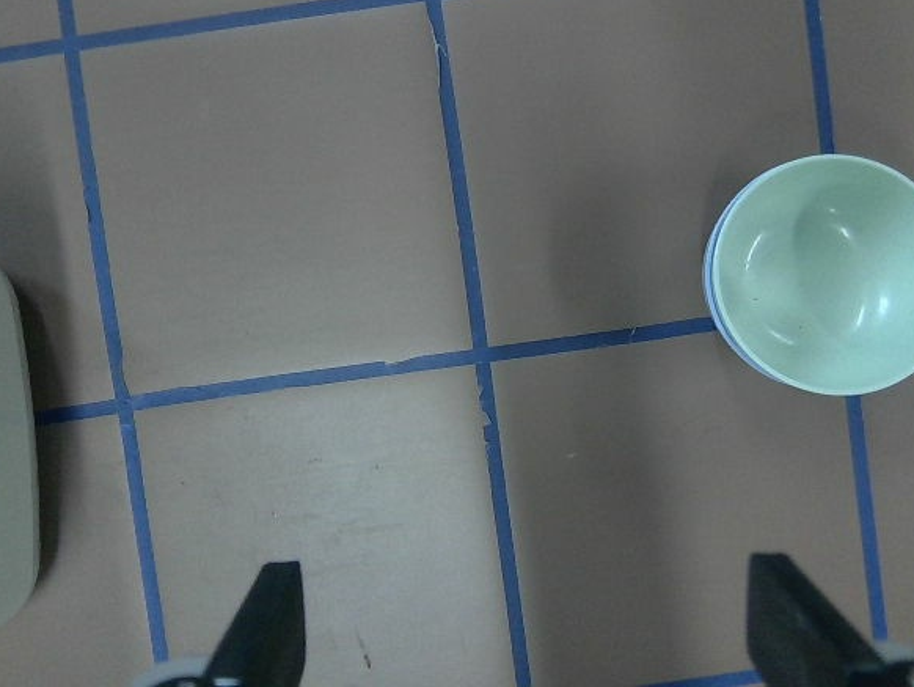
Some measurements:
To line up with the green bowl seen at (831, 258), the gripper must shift right.
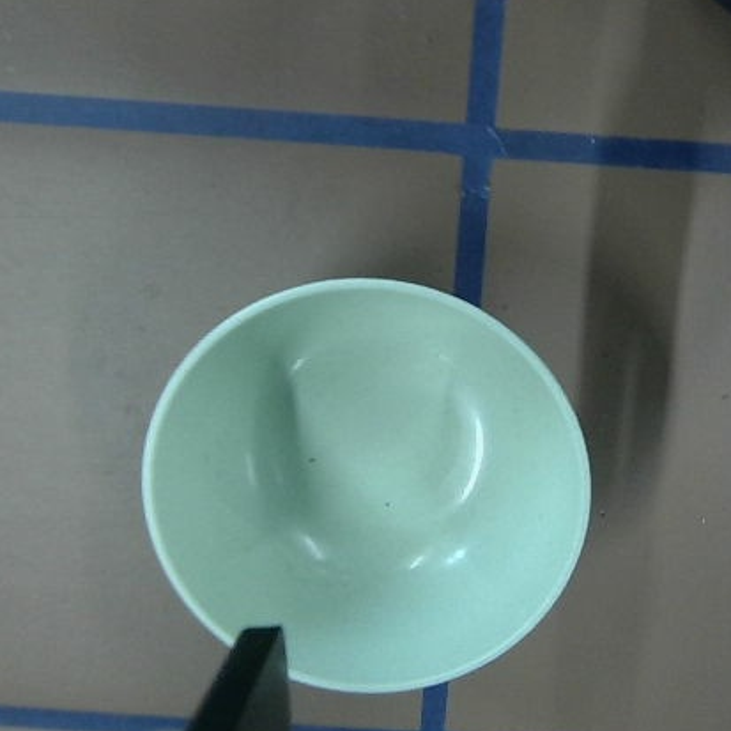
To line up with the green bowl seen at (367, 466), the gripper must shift left.
